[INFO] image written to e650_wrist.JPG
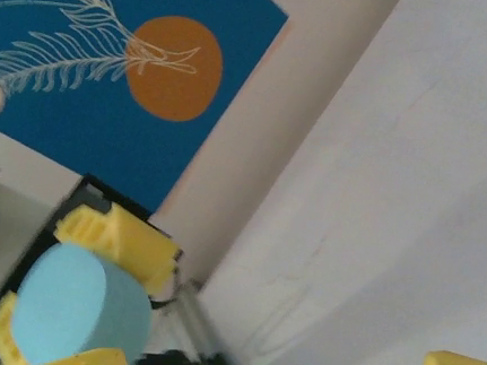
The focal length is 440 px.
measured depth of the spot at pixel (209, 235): 83.5 cm
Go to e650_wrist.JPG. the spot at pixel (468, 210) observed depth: 45.9 cm
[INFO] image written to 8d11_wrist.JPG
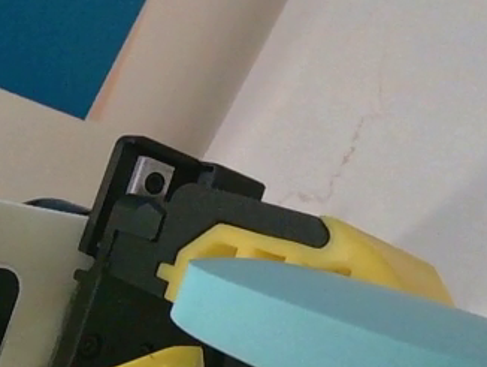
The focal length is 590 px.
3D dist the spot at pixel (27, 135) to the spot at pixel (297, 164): 30.4 cm
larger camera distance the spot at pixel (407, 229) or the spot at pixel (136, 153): the spot at pixel (407, 229)
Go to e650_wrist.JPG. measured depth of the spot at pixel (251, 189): 83.9 cm
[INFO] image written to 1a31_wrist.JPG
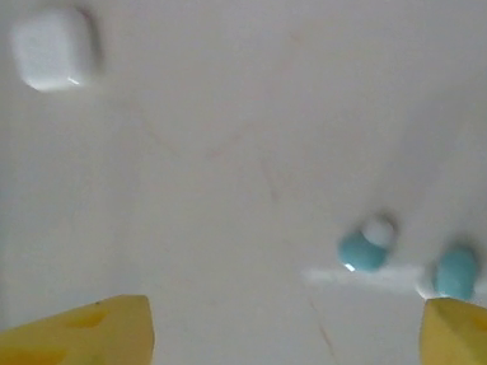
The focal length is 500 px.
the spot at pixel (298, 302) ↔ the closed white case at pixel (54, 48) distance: 18.9 cm
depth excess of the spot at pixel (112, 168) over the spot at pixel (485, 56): 14.0 cm
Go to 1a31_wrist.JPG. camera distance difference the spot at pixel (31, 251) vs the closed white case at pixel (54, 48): 11.6 cm
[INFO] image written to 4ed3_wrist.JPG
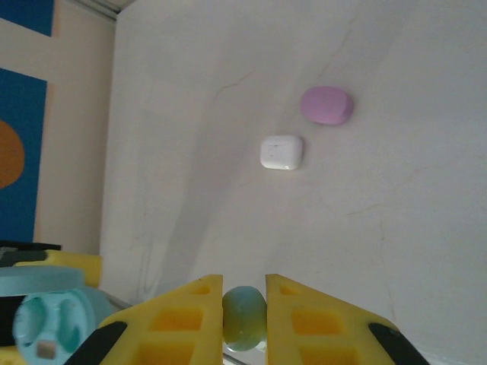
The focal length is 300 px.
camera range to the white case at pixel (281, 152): 37.7 cm
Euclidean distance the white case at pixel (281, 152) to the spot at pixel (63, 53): 66.8 cm
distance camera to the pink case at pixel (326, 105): 33.6 cm
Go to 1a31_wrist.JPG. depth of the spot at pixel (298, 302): 25.4 cm
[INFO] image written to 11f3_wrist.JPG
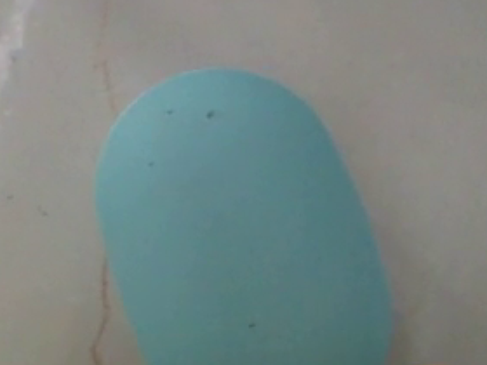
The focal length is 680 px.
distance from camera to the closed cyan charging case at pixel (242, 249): 11.5 cm
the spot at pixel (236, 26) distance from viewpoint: 13.3 cm
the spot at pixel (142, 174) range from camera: 11.7 cm
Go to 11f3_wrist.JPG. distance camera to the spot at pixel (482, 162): 13.3 cm
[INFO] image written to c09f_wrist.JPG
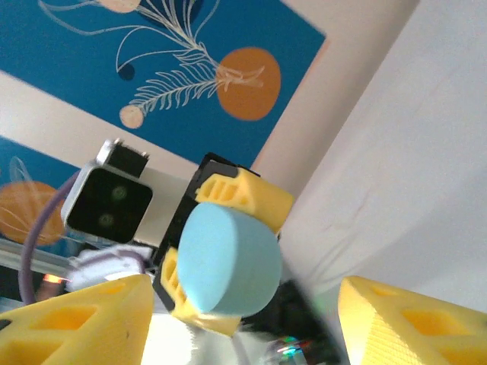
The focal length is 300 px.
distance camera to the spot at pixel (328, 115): 76.6 cm
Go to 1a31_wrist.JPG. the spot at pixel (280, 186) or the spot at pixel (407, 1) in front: the spot at pixel (407, 1)
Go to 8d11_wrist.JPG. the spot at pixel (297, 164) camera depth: 58.7 cm
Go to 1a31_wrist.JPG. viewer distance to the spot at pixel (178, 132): 26.9 cm
